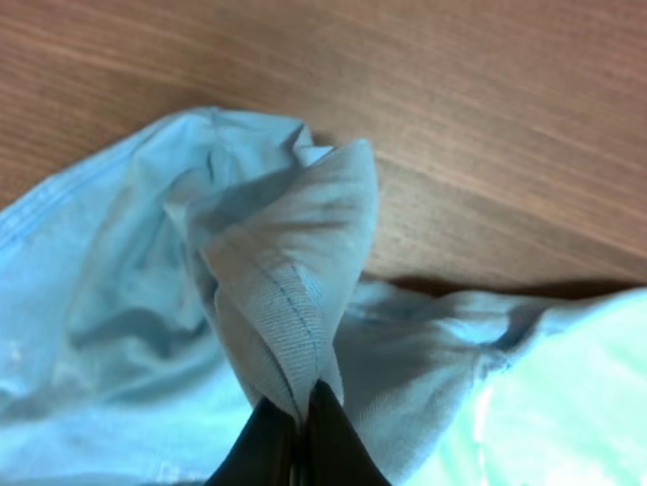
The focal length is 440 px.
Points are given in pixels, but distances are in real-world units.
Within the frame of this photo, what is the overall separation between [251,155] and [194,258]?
5.8 cm

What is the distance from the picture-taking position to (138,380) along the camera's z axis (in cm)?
22.0

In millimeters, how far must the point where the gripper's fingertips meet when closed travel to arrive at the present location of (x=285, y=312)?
20

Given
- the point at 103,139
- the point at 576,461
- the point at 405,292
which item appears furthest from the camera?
the point at 576,461

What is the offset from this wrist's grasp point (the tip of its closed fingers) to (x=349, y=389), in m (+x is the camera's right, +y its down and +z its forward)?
(0.019, 0.040, 0.127)

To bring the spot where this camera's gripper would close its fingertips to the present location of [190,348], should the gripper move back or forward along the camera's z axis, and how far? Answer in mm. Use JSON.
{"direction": "forward", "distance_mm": 127}

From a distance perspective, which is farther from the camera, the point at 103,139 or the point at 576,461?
the point at 576,461

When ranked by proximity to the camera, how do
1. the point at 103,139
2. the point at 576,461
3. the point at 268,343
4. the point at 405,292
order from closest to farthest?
the point at 268,343
the point at 103,139
the point at 405,292
the point at 576,461

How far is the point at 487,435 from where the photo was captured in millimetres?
257

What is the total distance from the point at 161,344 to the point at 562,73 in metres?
0.256

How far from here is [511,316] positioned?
243 millimetres

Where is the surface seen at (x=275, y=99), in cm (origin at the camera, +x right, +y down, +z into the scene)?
(-2.5, -7.3, 22.1)

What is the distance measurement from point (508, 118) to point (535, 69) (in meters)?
0.029

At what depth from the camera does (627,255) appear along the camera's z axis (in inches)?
10.09

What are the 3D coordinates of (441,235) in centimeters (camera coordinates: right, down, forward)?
(6.3, -0.4, 24.0)

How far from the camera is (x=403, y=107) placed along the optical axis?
0.230 metres

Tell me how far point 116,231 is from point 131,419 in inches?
3.84

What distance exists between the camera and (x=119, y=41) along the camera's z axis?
208mm

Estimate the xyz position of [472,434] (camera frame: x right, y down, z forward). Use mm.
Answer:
(85, 110, 255)

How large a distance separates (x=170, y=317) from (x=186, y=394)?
4.1 centimetres

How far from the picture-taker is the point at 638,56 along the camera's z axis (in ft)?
0.797

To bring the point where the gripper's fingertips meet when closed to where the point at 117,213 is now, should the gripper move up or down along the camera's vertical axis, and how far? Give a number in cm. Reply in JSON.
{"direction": "up", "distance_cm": 4.8}

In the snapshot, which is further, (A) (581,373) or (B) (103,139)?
(A) (581,373)

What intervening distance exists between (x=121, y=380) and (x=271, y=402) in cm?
17.4

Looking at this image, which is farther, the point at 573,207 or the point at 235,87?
the point at 573,207

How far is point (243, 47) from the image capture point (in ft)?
0.708

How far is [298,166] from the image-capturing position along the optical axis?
215mm
